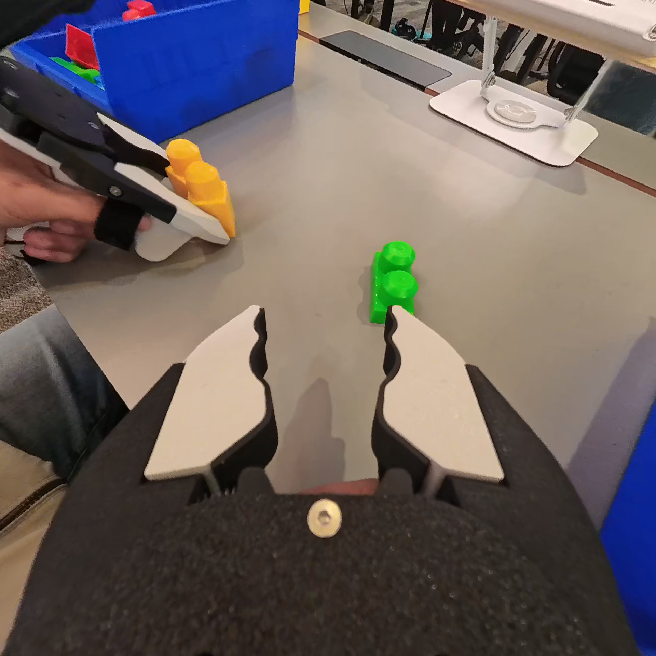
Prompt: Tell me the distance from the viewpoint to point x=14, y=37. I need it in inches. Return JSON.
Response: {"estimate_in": 5.3}

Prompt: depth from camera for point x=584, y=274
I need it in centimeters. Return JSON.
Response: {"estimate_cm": 27.5}

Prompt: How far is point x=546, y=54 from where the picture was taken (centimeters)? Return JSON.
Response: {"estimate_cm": 259.4}

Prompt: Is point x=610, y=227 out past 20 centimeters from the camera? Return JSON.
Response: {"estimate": true}

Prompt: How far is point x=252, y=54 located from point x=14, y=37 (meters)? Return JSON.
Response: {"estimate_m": 0.306}

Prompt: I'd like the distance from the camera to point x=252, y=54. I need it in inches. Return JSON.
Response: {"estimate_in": 13.9}

